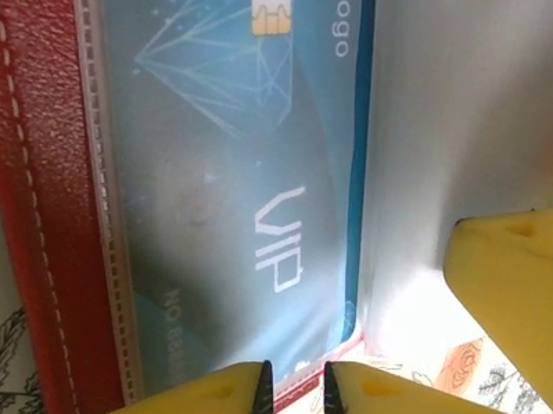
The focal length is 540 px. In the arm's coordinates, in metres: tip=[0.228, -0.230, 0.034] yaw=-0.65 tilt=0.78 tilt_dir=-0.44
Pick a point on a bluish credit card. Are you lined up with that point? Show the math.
Bluish credit card: at (214, 146)
Where the gripper would land, going straight down: (250, 353)
Error right in the image: about -0.007 m
Error up in the image: about 0.042 m
Image right, in the arm's axes = (cos(yaw), sin(yaw)) = (cos(-0.65), sin(-0.65)) = (0.796, -0.605)
Image up, in the arm's axes = (-sin(yaw), cos(yaw)) = (0.605, 0.796)
Move = error right * image right + error up * image up = -0.007 * (0.796, -0.605) + 0.042 * (0.605, 0.796) = (0.020, 0.038) m
Target = tip + move = (0.228, -0.230) + (0.020, 0.038) = (0.248, -0.192) m
Length of the move = sqrt(0.020^2 + 0.038^2) = 0.043 m
Lined up (within 0.02 m)? 0.043 >= 0.02, so no
